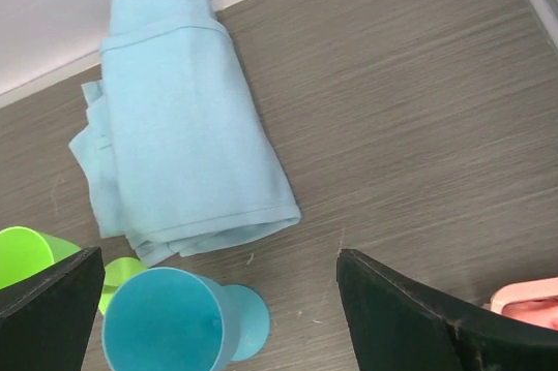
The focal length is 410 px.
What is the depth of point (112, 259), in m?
0.47
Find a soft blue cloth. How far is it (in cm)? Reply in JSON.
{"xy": [175, 156], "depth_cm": 41.3}
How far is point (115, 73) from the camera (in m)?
0.45
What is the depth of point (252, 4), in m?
0.49
